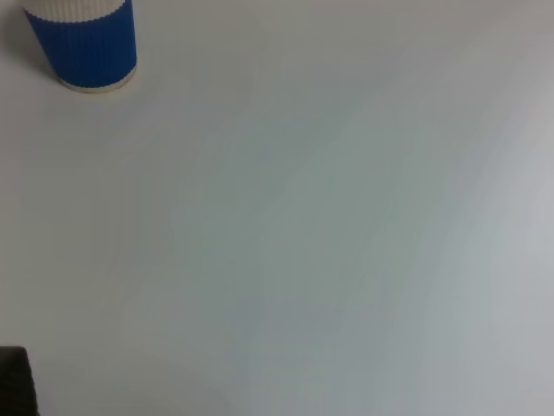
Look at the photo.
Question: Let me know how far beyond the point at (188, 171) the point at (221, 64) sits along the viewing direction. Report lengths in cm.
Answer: 6.9

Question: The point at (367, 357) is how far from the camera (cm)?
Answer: 37.1

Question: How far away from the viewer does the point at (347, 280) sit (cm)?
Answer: 40.3

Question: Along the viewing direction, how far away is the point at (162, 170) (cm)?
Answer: 45.4

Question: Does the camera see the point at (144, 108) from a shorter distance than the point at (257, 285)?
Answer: no

